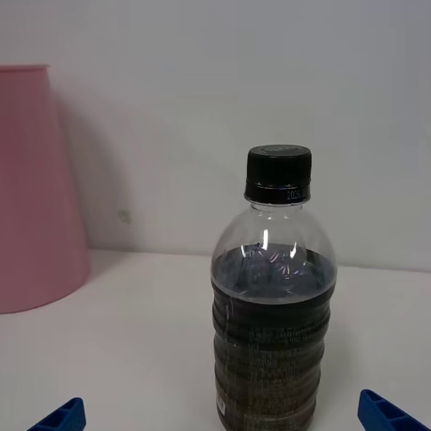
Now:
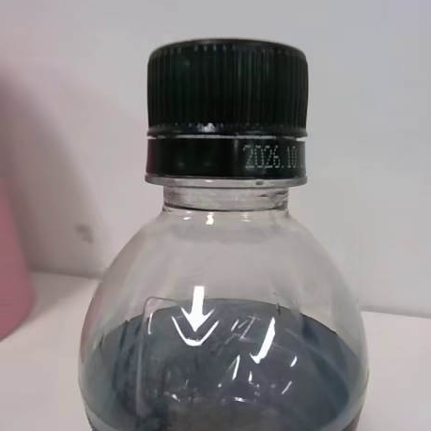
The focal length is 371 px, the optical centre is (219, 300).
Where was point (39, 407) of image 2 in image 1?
[110, 329]
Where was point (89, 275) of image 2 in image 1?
[128, 249]
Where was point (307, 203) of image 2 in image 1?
hidden
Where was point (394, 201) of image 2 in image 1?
[354, 183]
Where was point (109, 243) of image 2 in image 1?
[144, 223]
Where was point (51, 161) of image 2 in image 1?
[102, 162]
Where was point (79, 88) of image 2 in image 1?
[125, 109]
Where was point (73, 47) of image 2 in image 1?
[122, 81]
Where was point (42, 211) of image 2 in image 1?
[93, 201]
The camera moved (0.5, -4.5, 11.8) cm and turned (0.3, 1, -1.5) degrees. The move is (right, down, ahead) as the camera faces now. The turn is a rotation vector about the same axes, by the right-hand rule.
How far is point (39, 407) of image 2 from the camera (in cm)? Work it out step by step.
In image 1: (110, 329)
Lens distortion: small
Without the rotation = (110, 329) rotated by (-0.3, -1, 1.5) degrees = (102, 328)
Disparity in y = 328 - 407 = -79 px
Pixels from centre = 328 - 300 = 28 px
Depth = (focal length * move down - pixels from centre * move ahead) / disparity = (371 * (-4.5) - 28 * 11.8) / (-79) = (-1669.5 - 330.4) / (-79) = -1999.9 / (-79) = 25.3 cm
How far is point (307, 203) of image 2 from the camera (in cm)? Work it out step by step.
In image 1: hidden, so can't triangulate
Estimated depth ~ 31.1 cm
